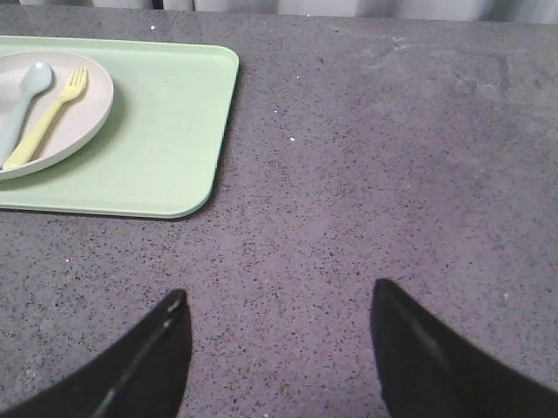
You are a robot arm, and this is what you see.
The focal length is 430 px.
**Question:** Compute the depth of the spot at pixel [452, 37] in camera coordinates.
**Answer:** Roughly 57.4 centimetres

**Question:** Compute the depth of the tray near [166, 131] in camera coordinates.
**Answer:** Roughly 45.0 centimetres

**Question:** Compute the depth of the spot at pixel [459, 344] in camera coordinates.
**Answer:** Roughly 8.1 centimetres

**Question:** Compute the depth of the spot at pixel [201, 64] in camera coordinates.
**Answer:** Roughly 52.7 centimetres

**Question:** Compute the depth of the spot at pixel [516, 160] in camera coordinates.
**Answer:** Roughly 42.7 centimetres

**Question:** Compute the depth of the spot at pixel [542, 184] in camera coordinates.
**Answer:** Roughly 40.7 centimetres

